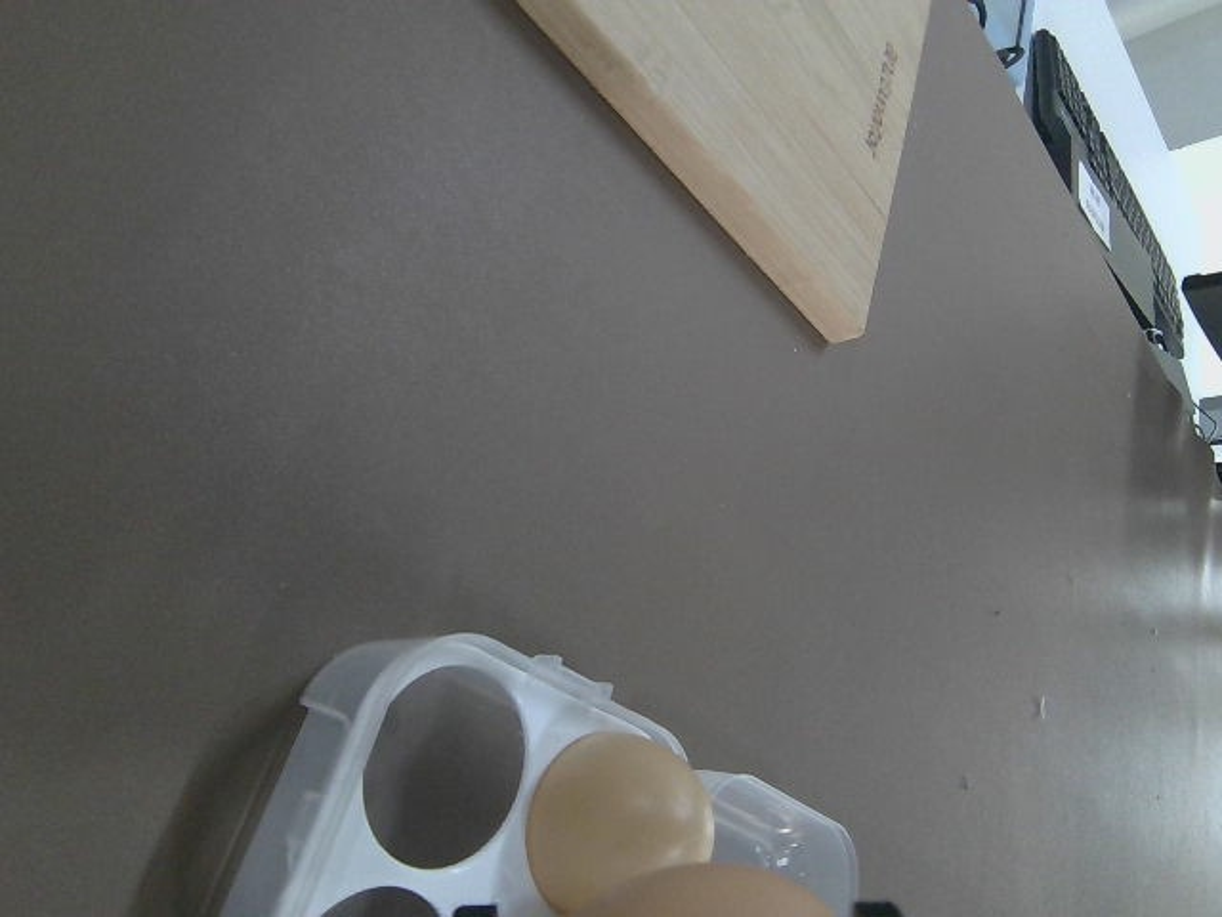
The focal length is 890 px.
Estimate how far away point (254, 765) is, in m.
0.192
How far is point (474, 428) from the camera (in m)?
0.245
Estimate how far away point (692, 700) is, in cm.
29.4
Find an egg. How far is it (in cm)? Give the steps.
Pixel: (621, 810)
Edges: (528, 842), (698, 779)
Span in pixels = √((698 - 528)² + (842 - 779)²) = 181 px
Physical span ≈ 4.1 cm
Depth = focal length · physical span / span in pixels = 890 · 4.1 / 181 = 20.2 cm
